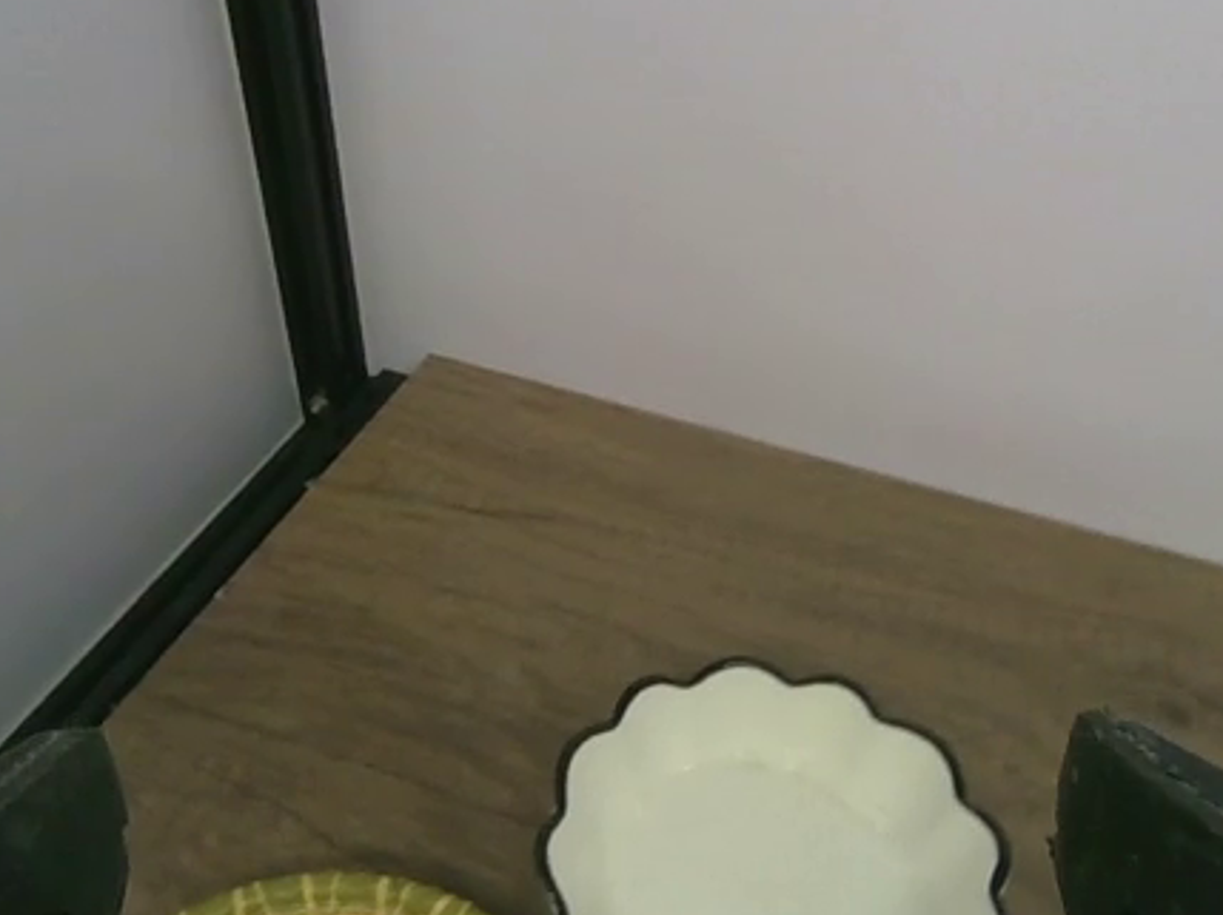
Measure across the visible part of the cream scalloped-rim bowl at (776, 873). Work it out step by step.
Actual size ≈ 13.8 cm
Edges: (543, 860), (1004, 860)
Size in the image = 1004 − 543 = 461 px
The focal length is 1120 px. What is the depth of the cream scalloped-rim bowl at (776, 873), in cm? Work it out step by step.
Depth = focal length × actual size / size in the image = 1120 × 13.8 / 461 = 33.5 cm
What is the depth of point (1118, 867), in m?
0.084
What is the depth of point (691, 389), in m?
0.552
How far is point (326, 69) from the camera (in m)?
0.526
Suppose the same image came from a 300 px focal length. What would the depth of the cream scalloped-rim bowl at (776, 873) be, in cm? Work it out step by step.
Depth = focal length × actual size / size in the image = 300 × 13.8 / 461 = 9.0 cm
